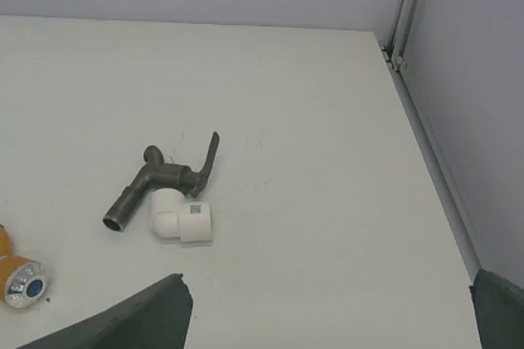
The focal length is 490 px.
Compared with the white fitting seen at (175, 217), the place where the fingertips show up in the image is lower.
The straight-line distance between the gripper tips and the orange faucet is 34 cm.
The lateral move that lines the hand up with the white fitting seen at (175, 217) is 14 cm left.
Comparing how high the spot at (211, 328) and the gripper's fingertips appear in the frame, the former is lower.
